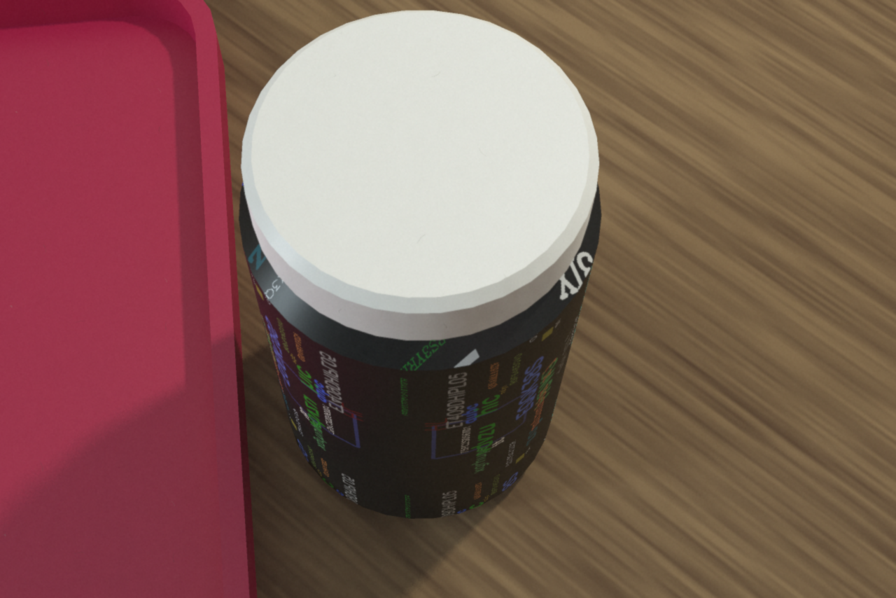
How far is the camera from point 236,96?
14.55 inches

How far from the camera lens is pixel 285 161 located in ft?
0.719

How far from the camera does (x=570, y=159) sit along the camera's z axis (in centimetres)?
22.0

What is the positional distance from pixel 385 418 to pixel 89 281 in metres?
0.128

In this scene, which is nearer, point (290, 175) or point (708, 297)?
point (290, 175)

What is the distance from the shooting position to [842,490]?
32.0 centimetres

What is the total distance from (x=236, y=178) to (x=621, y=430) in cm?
13.0

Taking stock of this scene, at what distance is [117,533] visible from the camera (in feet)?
1.011

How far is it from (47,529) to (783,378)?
0.193 meters

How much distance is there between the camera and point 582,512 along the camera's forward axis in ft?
1.036

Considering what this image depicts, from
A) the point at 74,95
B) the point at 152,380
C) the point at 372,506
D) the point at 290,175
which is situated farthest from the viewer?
the point at 74,95

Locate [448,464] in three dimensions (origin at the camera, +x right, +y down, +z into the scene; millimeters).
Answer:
(0, 36, 273)

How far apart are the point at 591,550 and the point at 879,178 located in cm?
14.1

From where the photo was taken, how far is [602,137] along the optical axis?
0.366m

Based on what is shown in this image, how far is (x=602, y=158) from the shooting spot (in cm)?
36.3

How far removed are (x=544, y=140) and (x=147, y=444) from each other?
0.150 meters

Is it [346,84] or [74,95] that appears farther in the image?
[74,95]

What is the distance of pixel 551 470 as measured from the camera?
321 mm

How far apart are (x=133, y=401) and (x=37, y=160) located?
0.267 ft

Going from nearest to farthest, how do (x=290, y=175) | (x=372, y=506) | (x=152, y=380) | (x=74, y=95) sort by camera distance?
1. (x=290, y=175)
2. (x=372, y=506)
3. (x=152, y=380)
4. (x=74, y=95)

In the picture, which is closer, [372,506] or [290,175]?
[290,175]

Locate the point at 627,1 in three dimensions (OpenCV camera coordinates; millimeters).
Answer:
(56, -93, 388)

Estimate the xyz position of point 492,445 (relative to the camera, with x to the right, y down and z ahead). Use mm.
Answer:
(10, 32, 271)
